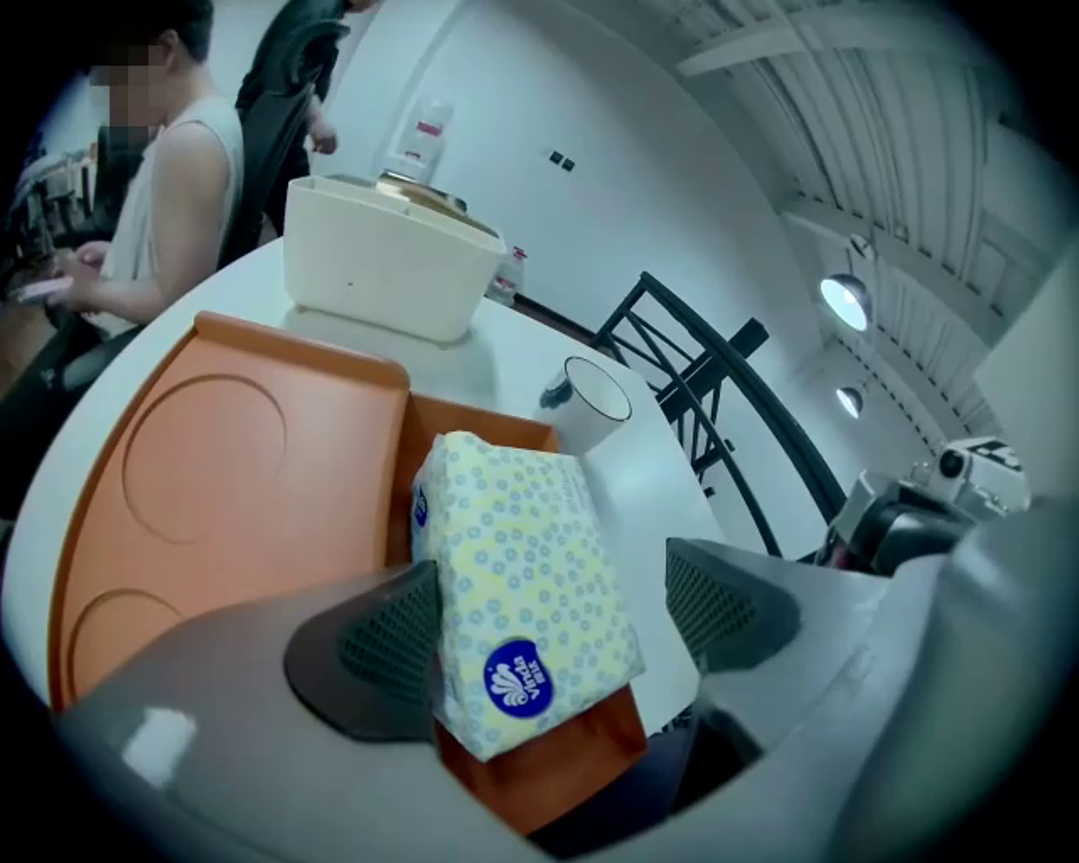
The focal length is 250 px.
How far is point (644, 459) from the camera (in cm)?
37.7
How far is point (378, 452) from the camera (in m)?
0.111
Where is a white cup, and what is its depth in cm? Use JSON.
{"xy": [582, 403], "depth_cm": 19.5}
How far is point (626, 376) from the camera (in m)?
0.526
